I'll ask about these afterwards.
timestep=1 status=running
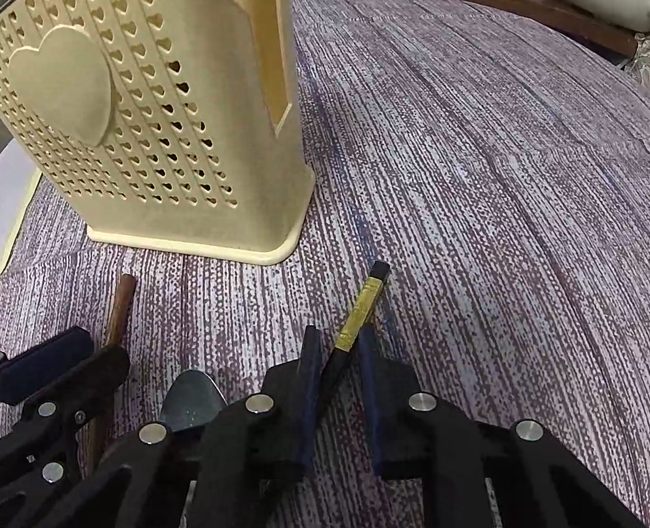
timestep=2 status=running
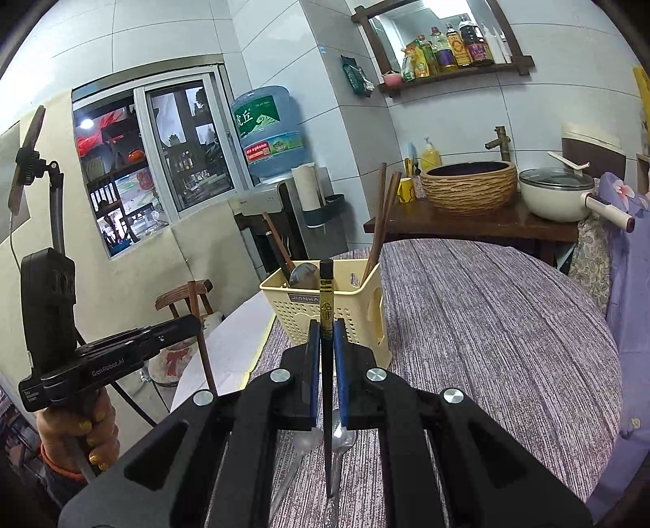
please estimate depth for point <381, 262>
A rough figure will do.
By my estimate, point <381, 262> is 62 centimeters from the camera.

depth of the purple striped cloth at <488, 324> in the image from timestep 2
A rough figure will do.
The distance between the camera and the purple striped cloth at <488, 324> in the image from timestep 2 comes out to 32 centimeters.

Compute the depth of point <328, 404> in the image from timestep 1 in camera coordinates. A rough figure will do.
Looking through the camera, point <328, 404> in the image from timestep 1 is about 12 centimeters away.

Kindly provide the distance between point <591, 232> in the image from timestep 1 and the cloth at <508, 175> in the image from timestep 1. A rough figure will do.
The estimated distance from the cloth at <508, 175> in the image from timestep 1 to point <591, 232> in the image from timestep 1 is 6 centimeters.

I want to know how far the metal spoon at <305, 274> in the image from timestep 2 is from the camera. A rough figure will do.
The metal spoon at <305, 274> in the image from timestep 2 is at a depth of 29 centimeters.

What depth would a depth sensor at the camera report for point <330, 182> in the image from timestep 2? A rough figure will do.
Relative to the camera, point <330, 182> in the image from timestep 2 sits at a depth of 106 centimeters.

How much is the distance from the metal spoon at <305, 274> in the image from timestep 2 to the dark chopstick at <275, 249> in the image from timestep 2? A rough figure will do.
The actual distance between the metal spoon at <305, 274> in the image from timestep 2 and the dark chopstick at <275, 249> in the image from timestep 2 is close to 8 centimeters.

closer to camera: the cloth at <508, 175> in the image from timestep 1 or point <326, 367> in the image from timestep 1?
In the comparison between the cloth at <508, 175> in the image from timestep 1 and point <326, 367> in the image from timestep 1, the closer to the camera is point <326, 367> in the image from timestep 1.

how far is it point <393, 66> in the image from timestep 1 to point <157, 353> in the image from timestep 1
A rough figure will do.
The Euclidean distance from point <393, 66> in the image from timestep 1 to point <157, 353> in the image from timestep 1 measures 25 centimeters.

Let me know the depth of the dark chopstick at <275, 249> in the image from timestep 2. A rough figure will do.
By my estimate, the dark chopstick at <275, 249> in the image from timestep 2 is 35 centimeters from the camera.

